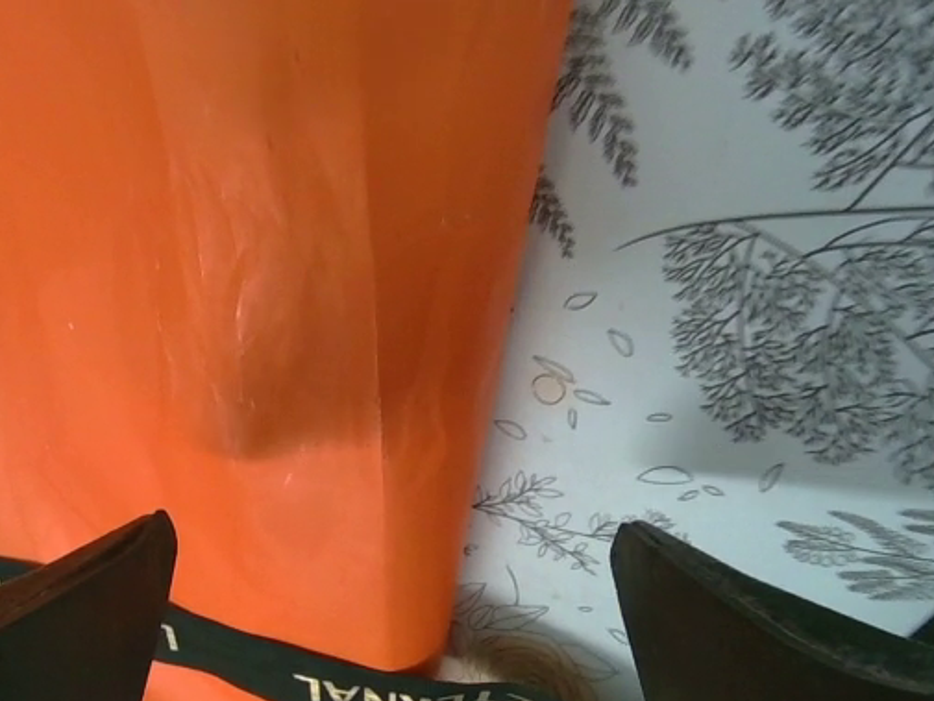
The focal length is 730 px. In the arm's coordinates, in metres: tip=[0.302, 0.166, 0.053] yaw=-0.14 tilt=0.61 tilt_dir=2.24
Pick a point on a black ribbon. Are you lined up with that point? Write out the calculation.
Black ribbon: at (359, 688)
Spot straight below the gripper: (414, 508)
Error right in the picture ≈ -0.017 m
Error up in the picture ≈ -0.061 m
Picture right, in the arm's axes = (cos(yaw), sin(yaw)) = (cos(-0.14), sin(-0.14)) = (0.990, -0.140)
Picture up, in the arm's axes = (-sin(yaw), cos(yaw)) = (0.140, 0.990)
Move = error right × picture right + error up × picture up = -0.017 × (0.990, -0.140) + (-0.061) × (0.140, 0.990) = (-0.025, -0.058) m
Goal = tip + move = (0.302, 0.166) + (-0.025, -0.058) = (0.277, 0.108) m
Distance to move = √((-0.025)² + (-0.058)²) = 0.063 m
Lined up (within 0.02 m)? 0.063 ≥ 0.02, so no
